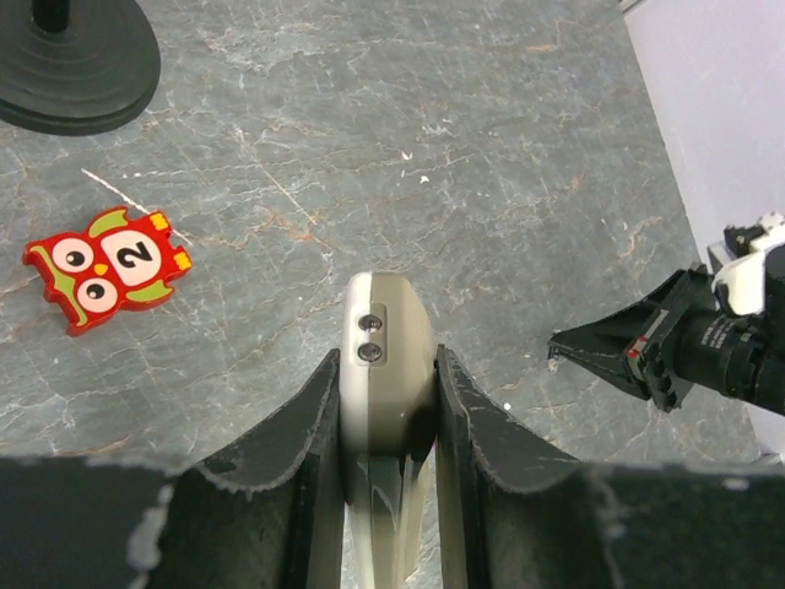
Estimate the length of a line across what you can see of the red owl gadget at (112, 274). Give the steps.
Actual size ≈ 4.8 cm
Endpoints: (91, 224), (127, 310)
Apparent size = √((127 − 91)² + (310 − 224)²) = 93 px
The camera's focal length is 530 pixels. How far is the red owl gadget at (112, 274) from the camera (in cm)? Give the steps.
Distance = focal length × actual size ÷ apparent size = 530 × 4.8 ÷ 93 = 27.4 cm
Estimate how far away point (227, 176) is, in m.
0.34
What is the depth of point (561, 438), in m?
0.47
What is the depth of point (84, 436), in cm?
26.0
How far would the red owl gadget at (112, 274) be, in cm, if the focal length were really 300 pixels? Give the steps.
Distance = focal length × actual size ÷ apparent size = 300 × 4.8 ÷ 93 = 15.5 cm
